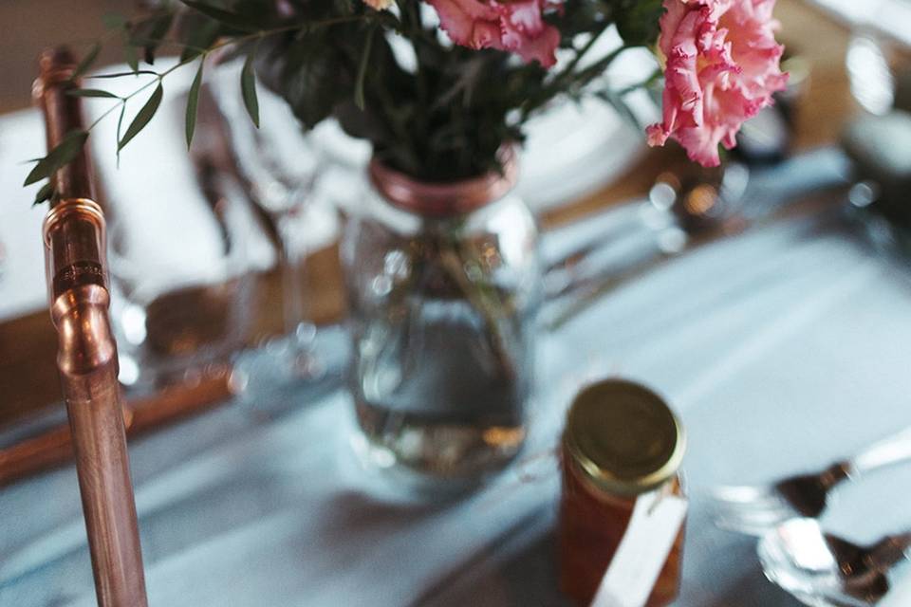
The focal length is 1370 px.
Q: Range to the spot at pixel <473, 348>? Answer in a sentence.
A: By my estimate, the spot at pixel <473, 348> is 72.6 cm from the camera.
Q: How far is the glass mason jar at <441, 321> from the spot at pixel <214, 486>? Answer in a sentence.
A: The direct distance between the glass mason jar at <441, 321> and the spot at pixel <214, 486> works out to 14.5 cm.
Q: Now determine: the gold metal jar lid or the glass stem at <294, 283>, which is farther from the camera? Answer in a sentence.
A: Between the gold metal jar lid and the glass stem at <294, 283>, the one lying at greater depth is the glass stem.
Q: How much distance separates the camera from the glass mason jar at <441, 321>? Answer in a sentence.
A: The glass mason jar at <441, 321> lies at roughly 71.9 cm from the camera.
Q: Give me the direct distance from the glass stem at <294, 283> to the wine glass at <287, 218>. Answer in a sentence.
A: The real-world distance between the glass stem at <294, 283> and the wine glass at <287, 218> is approximately 3.8 cm.
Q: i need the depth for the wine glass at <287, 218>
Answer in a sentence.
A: The wine glass at <287, 218> has a depth from the camera of 76.0 cm.
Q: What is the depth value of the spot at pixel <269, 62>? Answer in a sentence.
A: The spot at pixel <269, 62> lies at roughly 62.1 cm from the camera.
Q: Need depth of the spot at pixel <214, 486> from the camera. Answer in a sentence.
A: The distance between the camera and the spot at pixel <214, 486> comes out to 70.6 cm.
